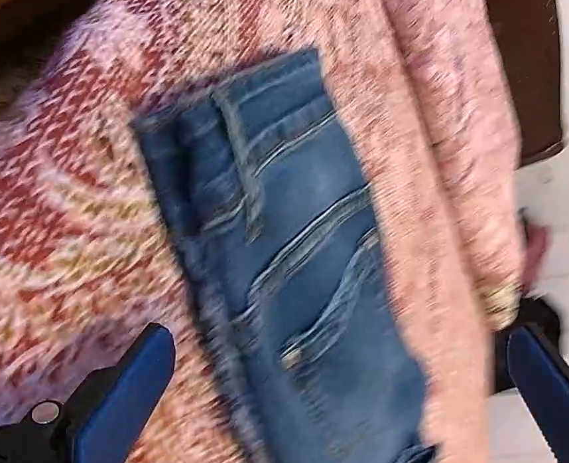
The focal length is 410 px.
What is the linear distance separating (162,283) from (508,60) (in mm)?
2015

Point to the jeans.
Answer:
(300, 234)

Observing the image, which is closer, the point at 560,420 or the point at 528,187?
the point at 560,420

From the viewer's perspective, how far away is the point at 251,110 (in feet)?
0.52

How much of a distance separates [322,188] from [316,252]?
33mm

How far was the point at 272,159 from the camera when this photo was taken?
0.561ft

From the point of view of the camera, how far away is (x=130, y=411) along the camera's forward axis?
0.280 feet

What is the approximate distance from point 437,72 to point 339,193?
0.58m

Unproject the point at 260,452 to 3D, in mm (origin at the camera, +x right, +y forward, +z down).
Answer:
(-12, 150, 90)

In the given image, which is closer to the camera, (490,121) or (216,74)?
(216,74)

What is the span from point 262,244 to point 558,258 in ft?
10.19

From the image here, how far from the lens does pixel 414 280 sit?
0.48m

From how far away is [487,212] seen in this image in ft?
3.23

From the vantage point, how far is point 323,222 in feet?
0.68

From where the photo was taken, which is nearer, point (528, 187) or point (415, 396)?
point (415, 396)

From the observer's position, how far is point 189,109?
0.415ft

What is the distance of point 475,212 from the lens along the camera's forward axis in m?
0.93

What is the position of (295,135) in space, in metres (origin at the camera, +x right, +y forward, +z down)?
(0.005, 0.188, -0.045)
